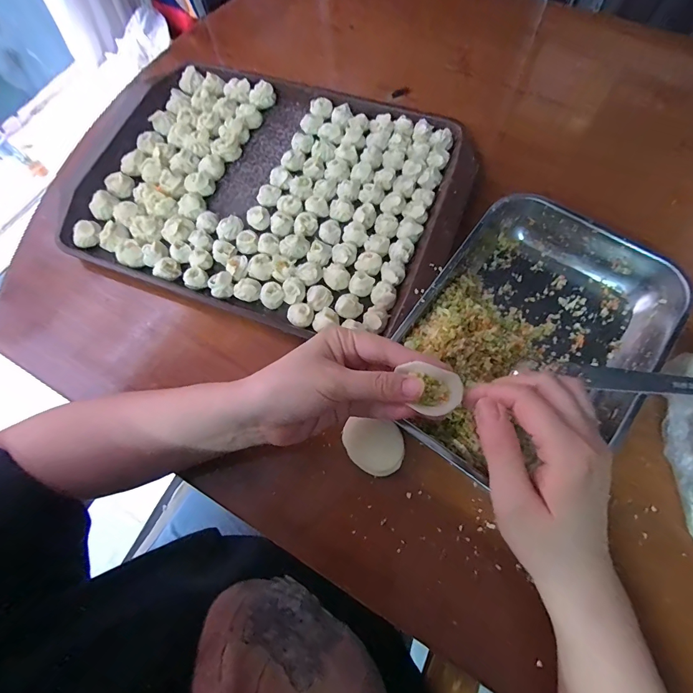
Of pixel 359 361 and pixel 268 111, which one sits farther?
pixel 268 111

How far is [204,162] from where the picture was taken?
431 mm

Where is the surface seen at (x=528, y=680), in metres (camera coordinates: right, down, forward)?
(0.133, 0.244, 0.274)

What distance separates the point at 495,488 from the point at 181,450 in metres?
0.220

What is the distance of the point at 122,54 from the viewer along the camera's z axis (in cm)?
100.7

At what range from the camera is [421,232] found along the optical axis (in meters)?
0.380

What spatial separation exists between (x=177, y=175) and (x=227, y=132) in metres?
0.079

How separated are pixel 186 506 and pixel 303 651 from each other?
37.0cm

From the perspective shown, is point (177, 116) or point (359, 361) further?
point (177, 116)

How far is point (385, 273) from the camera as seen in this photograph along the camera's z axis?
0.368 meters

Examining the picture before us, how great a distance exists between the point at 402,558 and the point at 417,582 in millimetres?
21

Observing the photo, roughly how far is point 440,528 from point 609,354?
217mm

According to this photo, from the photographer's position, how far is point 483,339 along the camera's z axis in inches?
12.53

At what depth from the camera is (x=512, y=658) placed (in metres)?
0.279

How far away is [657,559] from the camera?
29.2 cm

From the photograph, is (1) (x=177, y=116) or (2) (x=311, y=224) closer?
(2) (x=311, y=224)

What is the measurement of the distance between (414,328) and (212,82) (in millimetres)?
418

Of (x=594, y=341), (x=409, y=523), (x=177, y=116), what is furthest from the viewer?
(x=177, y=116)

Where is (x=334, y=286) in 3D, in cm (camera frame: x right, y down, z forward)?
(-1.1, -5.9, 36.6)

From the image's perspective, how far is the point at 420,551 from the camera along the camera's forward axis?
303mm

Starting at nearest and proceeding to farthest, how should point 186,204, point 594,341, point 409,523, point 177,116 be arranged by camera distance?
point 409,523 < point 594,341 < point 186,204 < point 177,116

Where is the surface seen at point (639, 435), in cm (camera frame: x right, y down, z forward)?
(24.7, 7.6, 31.7)

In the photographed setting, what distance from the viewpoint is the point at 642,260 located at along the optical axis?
33.6 cm
